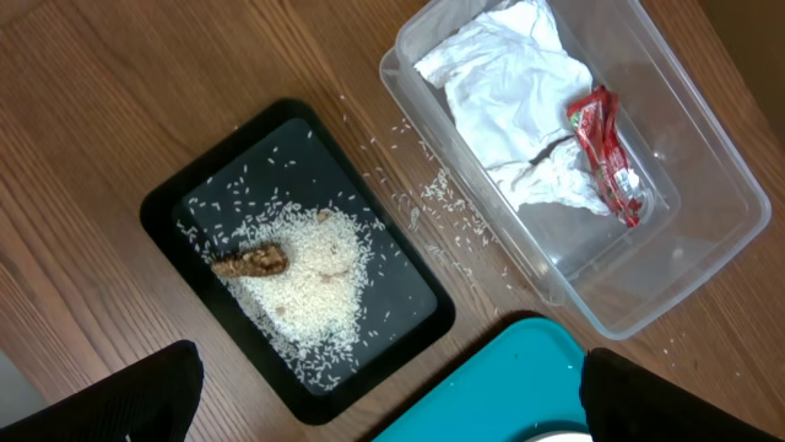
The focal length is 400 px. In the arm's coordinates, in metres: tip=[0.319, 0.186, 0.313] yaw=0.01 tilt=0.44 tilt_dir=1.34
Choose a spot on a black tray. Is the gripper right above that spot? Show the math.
Black tray: pixel (309, 172)
Where the gripper would land: (360, 246)
Gap right in the picture ≈ -0.051 m
Gap up in the picture ≈ 0.075 m
Picture right, in the arm's axes = (cos(yaw), sin(yaw)) = (cos(0.01), sin(0.01)) = (1.000, 0.010)
Picture up, in the arm's axes = (-sin(yaw), cos(yaw)) = (-0.010, 1.000)
Move = gap right · picture right + gap up · picture up = -0.051 · (1.000, 0.010) + 0.075 · (-0.010, 1.000) = (-0.052, 0.074) m
Target = tip + move = (0.319, 0.186) + (-0.052, 0.074) = (0.267, 0.260) m
Length of the move = √((-0.052)² + 0.074²) = 0.090 m
Lined up (within 0.02 m)? 0.090 ≥ 0.02, so no
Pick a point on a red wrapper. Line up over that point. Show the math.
Red wrapper: pixel (593, 112)
Where the gripper would land: (360, 246)
Gap right in the picture ≈ 0.220 m
Gap up in the picture ≈ 0.133 m
Picture right, in the arm's axes = (cos(yaw), sin(yaw)) = (cos(0.01), sin(0.01)) = (1.000, 0.010)
Picture up, in the arm's axes = (-sin(yaw), cos(yaw)) = (-0.010, 1.000)
Move = gap right · picture right + gap up · picture up = 0.220 · (1.000, 0.010) + 0.133 · (-0.010, 1.000) = (0.219, 0.135) m
Target = tip + move = (0.319, 0.186) + (0.219, 0.135) = (0.538, 0.321) m
Length of the move = √(0.219² + 0.135²) = 0.257 m
Lined up already (within 0.02 m)? 0.257 ≥ 0.02, so no
